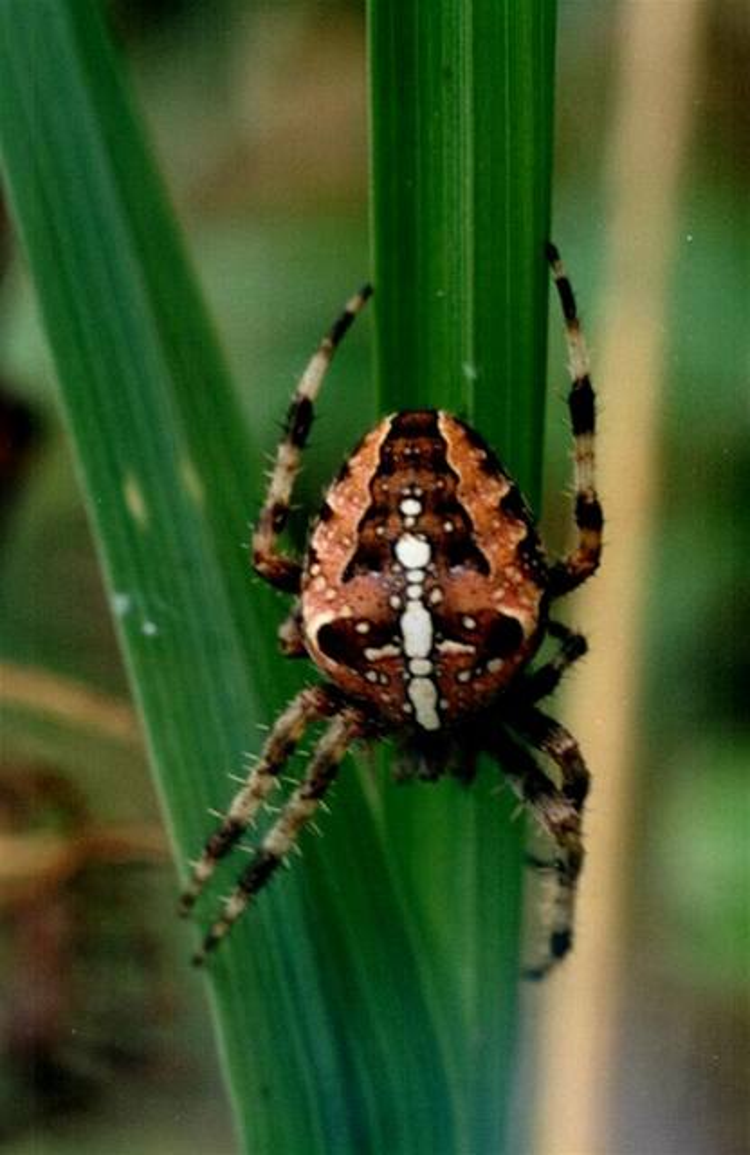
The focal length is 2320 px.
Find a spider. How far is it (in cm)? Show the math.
Pixel: (419, 625)
Edges: (202, 960), (548, 246)
Apparent span = sqrt((548 - 202)^2 + (960 - 246)^2) = 793 px
Physical span ≈ 3.2 cm
Depth = focal length * physical span / apparent span = 2320 * 3.2 / 793 = 9.4 cm
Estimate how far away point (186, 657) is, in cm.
9.3
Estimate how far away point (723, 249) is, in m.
0.125
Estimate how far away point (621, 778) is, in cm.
12.7
